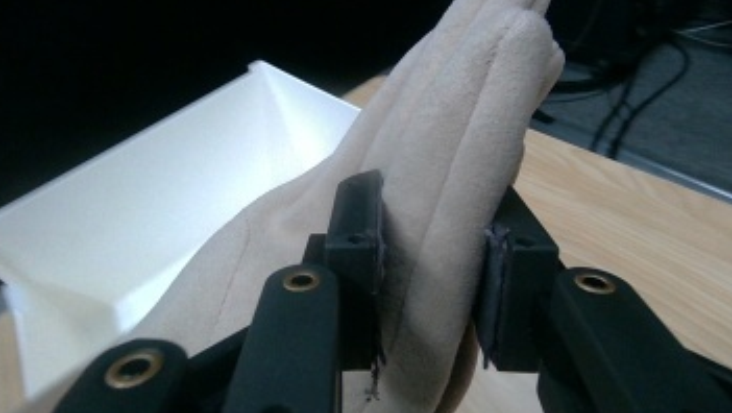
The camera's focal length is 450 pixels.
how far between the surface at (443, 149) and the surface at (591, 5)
147.5 cm

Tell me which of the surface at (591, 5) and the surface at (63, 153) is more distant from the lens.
the surface at (591, 5)

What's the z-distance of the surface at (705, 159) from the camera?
117.8 cm

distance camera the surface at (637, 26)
137.7 cm

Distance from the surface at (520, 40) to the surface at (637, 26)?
162.5 cm

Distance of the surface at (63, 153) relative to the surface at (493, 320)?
79.2 cm

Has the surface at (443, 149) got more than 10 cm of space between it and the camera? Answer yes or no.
no

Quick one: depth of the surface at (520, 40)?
8.3 cm

